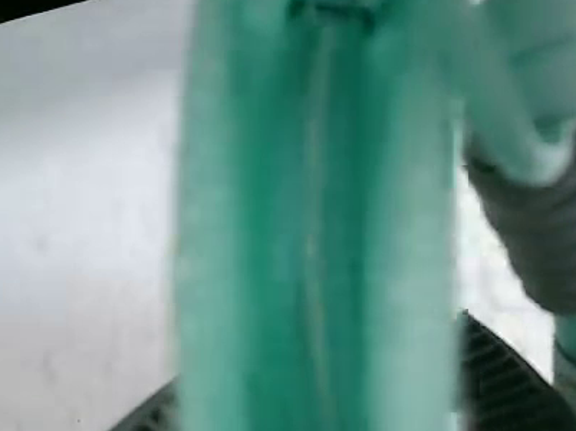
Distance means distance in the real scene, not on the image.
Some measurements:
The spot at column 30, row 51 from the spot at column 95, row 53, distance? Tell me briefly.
Best guess: 42 mm.
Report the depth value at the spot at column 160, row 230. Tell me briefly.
Roughly 310 mm.
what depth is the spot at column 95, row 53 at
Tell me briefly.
Looks like 397 mm.
